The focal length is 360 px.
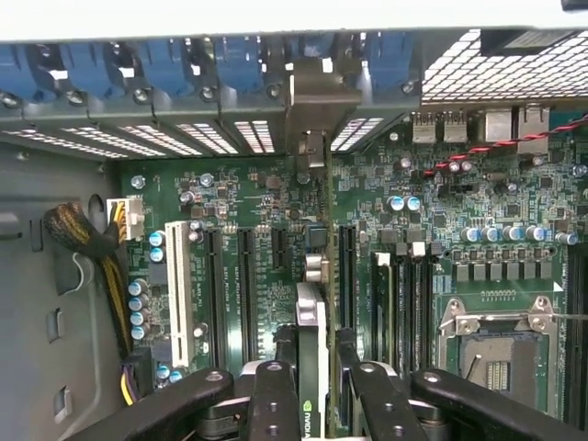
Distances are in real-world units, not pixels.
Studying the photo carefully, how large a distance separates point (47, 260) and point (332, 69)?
0.147 meters

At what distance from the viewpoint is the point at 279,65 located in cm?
10.6

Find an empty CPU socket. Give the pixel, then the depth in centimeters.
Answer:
[497,359], 22.5 centimeters

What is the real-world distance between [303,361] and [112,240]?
10.6cm

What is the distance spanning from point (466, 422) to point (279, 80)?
106 mm

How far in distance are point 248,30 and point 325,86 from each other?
42mm

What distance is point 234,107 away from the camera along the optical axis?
0.110 metres

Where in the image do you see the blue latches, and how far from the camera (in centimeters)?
[183, 64], 9.6 centimeters

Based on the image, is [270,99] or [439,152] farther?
[439,152]

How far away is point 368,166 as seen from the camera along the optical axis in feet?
0.717

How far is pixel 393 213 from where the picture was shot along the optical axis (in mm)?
220

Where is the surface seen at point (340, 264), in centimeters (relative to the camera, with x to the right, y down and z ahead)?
(2.9, 2.4, 22.0)

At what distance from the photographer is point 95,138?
0.142 metres

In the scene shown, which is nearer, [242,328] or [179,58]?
[179,58]

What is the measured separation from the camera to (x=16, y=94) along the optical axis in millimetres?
101

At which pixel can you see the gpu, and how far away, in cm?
(313, 353), 13.1 cm

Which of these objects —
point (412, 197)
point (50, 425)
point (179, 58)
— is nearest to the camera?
point (179, 58)

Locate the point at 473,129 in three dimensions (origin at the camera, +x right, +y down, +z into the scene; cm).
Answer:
(10.2, -5.4, 20.2)

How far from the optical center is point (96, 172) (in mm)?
201

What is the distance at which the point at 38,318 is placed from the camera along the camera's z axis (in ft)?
0.503

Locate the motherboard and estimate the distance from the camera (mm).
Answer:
(238,193), 218 mm
